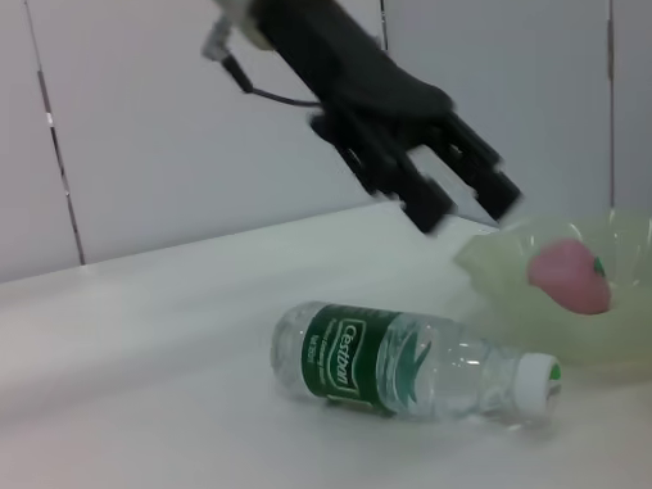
### If the box drawn around the bottle at pixel column 397, row 363 is expanded until it covers the pink peach too, which vertical edge of the box stays where it was, the right or left one?
left

### If I'm looking into the lens and want the bottle at pixel column 397, row 363 moved next to the pink peach, do I move it to my left or right?
left

